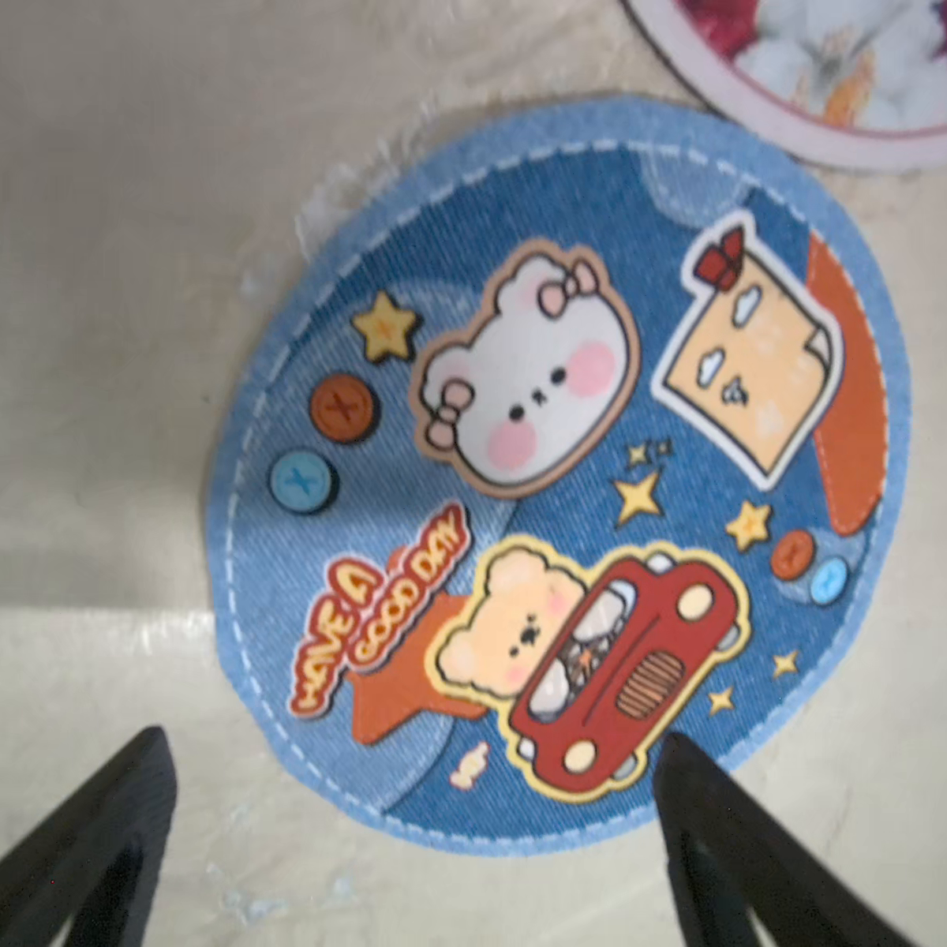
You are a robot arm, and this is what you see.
1. Dragging the rose-printed coaster at 870,84 to the left in the image: toward the centre or away from the centre?
[A] toward the centre [B] away from the centre
A
2. In a right-to-left scan of the image, is the rose-printed coaster at 870,84 met before or after the midpoint?
[A] before [B] after
A
